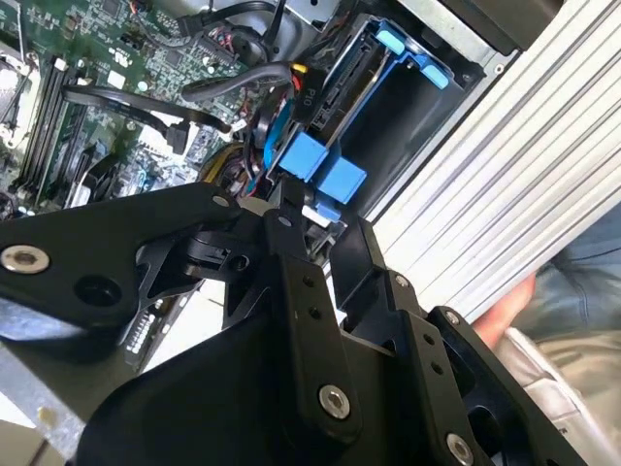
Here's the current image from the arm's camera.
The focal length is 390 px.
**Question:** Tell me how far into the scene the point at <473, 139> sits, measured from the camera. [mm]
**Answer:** roughly 391 mm

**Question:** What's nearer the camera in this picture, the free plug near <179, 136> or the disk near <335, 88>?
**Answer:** the free plug

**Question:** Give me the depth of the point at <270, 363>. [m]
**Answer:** roughly 0.074 m

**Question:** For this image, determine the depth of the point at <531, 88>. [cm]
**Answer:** roughly 36.5 cm

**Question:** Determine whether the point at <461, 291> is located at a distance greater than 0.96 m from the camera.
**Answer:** no

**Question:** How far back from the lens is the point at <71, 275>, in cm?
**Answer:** roughly 6.4 cm

